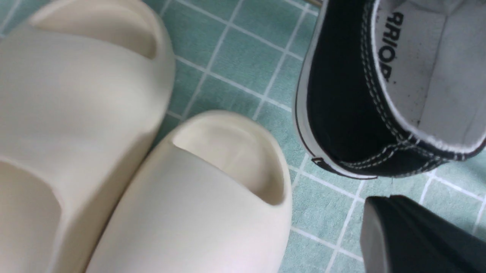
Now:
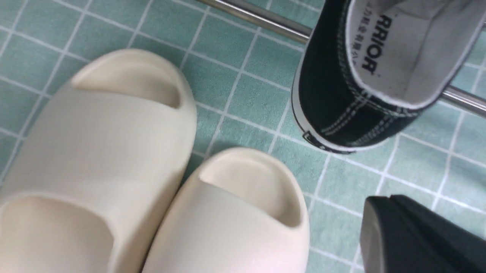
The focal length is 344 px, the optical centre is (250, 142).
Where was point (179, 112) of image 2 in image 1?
[155, 65]
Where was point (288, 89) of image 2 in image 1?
[281, 50]
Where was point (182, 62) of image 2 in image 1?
[163, 8]
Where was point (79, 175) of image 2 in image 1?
[24, 130]
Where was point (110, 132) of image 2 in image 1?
[66, 81]
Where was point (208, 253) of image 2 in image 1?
[174, 228]
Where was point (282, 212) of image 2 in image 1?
[263, 187]
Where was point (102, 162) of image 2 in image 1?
[53, 117]
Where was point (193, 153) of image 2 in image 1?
[168, 114]
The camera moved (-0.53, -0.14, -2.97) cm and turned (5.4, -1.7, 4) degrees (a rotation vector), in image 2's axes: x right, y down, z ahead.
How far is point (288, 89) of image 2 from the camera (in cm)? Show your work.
Same point in image 1: (281, 50)
Lens distortion: small
With the camera's turn undone = (281, 50) rotated by (-5.4, 1.7, -4) degrees = (285, 82)
Shift in y = 82 - 89 = -7 px, too small to triangulate
Depth by eye ≈ 29.3 cm
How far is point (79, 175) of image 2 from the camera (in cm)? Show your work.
Same point in image 1: (24, 130)
Lens distortion: small
With the camera's turn undone = (24, 130) rotated by (-5.4, 1.7, -4) degrees = (38, 178)
Shift in x = 38 - 79 = -41 px
Pixels from centre = 38 - 250 = -212 px
Depth = (focal length × move right - pixels from centre × move ahead) / shift = (344 × (-0.53) - (-212) × (-2.97)) / (-41) = (-182.32 - 629.64) / (-41) = -811.96 / (-41) = 19.8 cm
